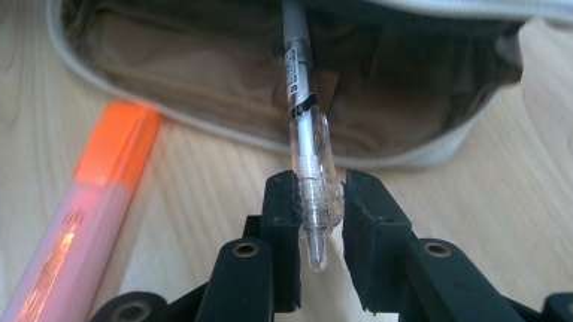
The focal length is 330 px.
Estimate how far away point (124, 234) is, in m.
0.132
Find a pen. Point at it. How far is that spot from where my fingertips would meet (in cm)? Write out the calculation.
Where the fingertips would meet: at (317, 197), depth ≈ 11.2 cm
Pen: at (309, 140), depth ≈ 10.6 cm
Forward = object depth − fingertip depth = 10.6 − 11.2 = -0.6 cm
Right of the fingertips ≈ -0.3 cm
Down from the fingertips ≈ -1.9 cm
Straight-line distance = √(forward² + right² + down²) = √((-0.6)² + (-0.3)² + (-1.9)²) = 2.0 cm
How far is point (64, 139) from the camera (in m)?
0.153
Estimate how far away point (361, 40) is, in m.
0.166
